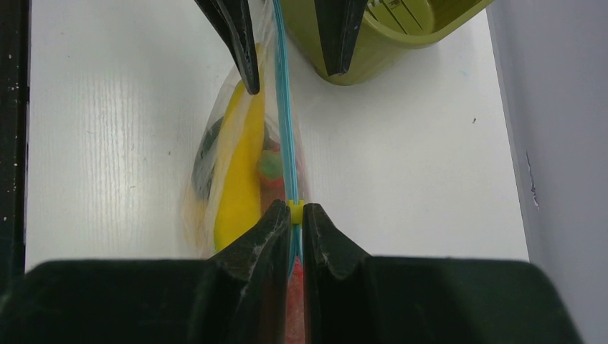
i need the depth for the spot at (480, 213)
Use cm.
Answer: 49.3
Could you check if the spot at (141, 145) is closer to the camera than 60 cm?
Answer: yes
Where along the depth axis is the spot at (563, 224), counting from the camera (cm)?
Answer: 49.5
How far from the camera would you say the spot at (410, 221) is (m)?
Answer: 0.454
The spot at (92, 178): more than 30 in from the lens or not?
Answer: no
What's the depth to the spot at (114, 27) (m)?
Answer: 0.375
